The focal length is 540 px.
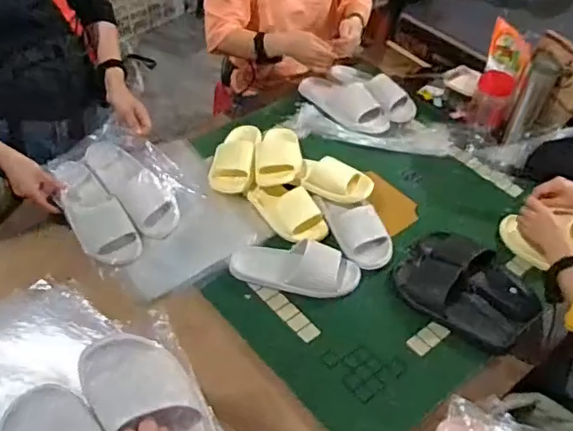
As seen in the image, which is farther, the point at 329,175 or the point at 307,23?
the point at 307,23

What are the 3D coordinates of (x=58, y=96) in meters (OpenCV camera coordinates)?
(-0.504, -0.257, 1.222)

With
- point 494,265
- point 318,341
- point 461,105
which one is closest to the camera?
point 318,341

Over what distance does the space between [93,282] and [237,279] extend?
285 millimetres

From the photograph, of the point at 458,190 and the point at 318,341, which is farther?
the point at 458,190

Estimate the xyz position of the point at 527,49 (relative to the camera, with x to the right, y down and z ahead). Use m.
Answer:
(0.592, -0.402, 1.396)

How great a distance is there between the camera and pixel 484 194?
4.482ft

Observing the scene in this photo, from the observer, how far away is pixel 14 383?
64.3cm

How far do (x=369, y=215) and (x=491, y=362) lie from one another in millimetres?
394

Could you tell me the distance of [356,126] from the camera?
1478mm

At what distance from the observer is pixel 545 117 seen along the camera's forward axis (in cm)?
145.4

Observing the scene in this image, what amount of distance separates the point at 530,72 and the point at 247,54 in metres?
0.729

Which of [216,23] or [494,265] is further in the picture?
[216,23]

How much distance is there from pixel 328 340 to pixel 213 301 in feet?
0.804

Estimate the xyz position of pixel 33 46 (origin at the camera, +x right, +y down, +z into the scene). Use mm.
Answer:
(-540, -353, 1190)

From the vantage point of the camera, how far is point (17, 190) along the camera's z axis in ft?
3.667

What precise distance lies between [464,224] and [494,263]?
0.172 meters

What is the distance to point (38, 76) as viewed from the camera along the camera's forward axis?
1.199 metres

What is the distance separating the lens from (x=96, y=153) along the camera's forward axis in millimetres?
1222

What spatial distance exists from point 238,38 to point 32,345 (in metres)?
1.052

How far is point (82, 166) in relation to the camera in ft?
3.955

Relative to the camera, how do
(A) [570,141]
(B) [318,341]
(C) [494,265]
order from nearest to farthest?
(B) [318,341]
(C) [494,265]
(A) [570,141]

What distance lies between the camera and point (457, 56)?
1713mm
